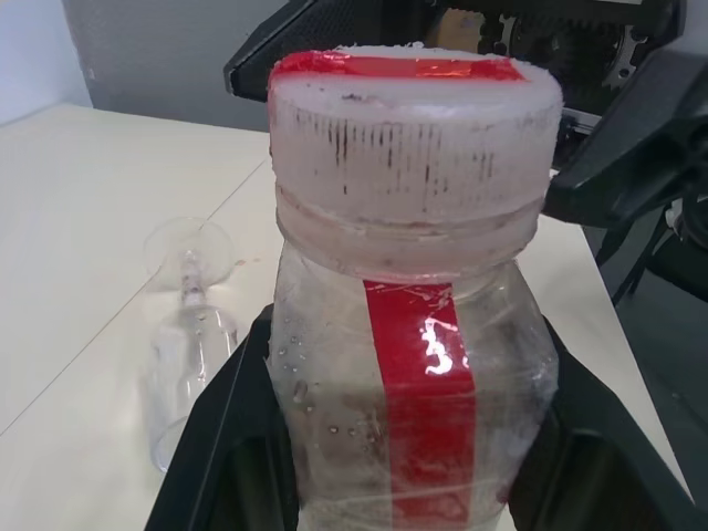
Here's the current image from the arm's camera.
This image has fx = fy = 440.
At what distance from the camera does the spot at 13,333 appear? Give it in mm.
About 304 mm.
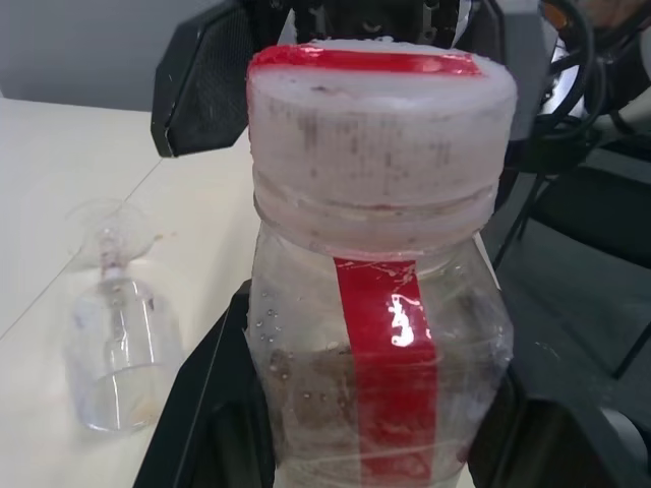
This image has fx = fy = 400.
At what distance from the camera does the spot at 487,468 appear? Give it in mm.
About 65 mm.
